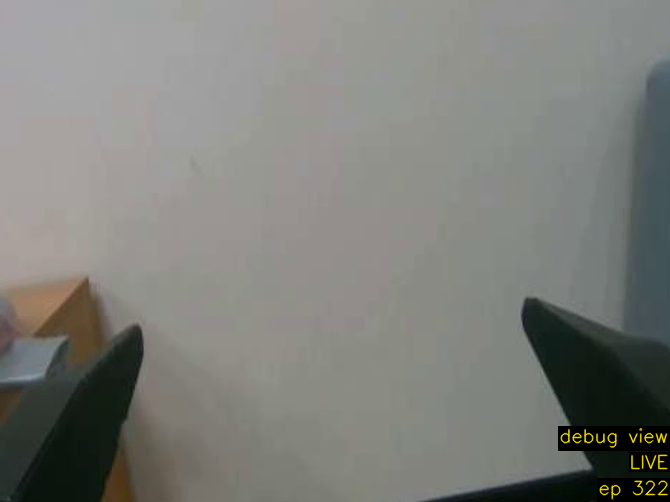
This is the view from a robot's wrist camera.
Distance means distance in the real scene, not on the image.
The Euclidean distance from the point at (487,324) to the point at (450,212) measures 159 mm.
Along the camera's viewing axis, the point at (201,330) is 724 mm out.
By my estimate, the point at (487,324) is 787 mm from the camera.
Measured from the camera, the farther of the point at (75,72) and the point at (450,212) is the point at (450,212).
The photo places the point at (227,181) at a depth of 686 mm.
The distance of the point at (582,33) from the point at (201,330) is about 653 mm.
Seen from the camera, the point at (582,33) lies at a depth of 713 mm.
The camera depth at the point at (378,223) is 729 mm.
